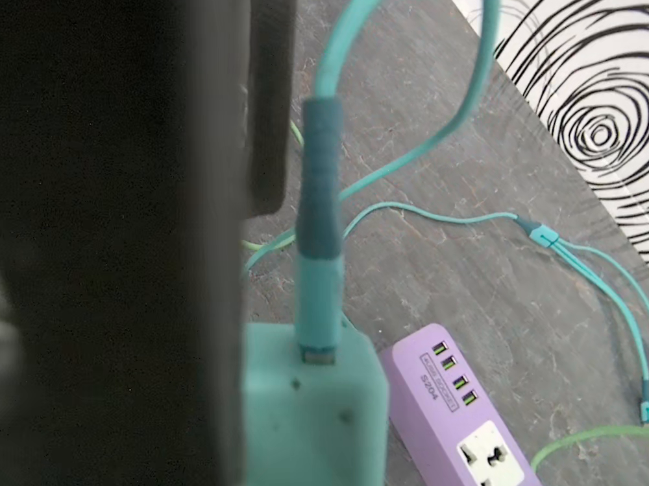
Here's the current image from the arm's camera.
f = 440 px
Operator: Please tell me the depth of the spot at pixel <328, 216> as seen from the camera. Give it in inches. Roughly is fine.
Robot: Somewhere near 3 in.
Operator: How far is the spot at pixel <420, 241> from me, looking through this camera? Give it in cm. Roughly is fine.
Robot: Depth: 37 cm.
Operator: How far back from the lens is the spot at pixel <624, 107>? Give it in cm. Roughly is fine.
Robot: Close to 54 cm.
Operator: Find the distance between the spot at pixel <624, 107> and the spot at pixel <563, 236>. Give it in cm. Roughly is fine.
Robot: That's roughly 18 cm.
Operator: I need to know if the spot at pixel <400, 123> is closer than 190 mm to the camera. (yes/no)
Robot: no
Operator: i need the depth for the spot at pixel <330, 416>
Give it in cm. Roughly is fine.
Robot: Estimated at 7 cm.
